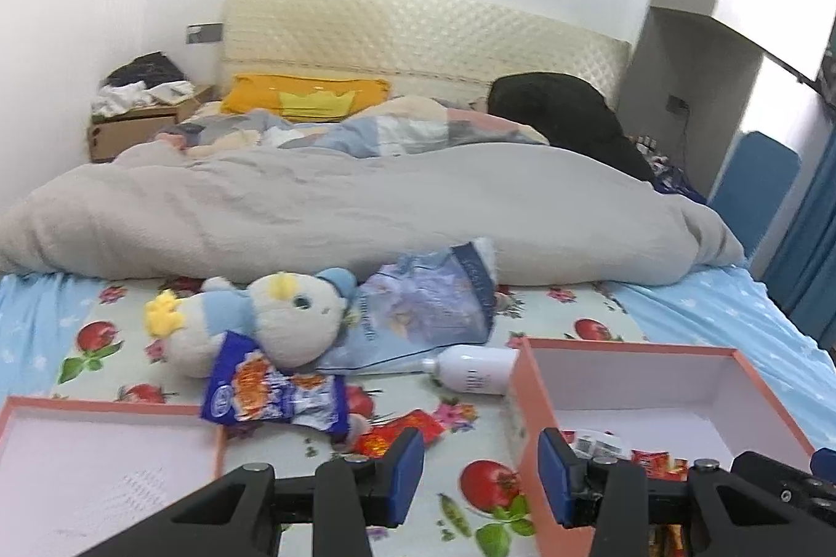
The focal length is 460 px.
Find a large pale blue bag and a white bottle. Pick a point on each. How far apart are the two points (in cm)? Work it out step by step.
Large pale blue bag: pixel (420, 308), depth ≈ 59.6 cm
White bottle: pixel (476, 368), depth ≈ 56.2 cm
Offset in the image plane ≈ 10.4 cm
Depth offset = 59.6 - 56.2 = 3.4 cm
Total distance = sqrt(offset in the image plane^2 + depth offset^2) = sqrt(10.4^2 + 3.4^2) = 10.9 cm
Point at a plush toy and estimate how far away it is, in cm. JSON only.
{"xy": [267, 317], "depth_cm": 49.3}
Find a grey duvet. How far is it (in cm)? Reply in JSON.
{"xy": [359, 215], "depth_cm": 74.5}
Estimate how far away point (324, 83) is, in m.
1.556
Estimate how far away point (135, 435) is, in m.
0.399
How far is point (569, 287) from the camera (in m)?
0.860
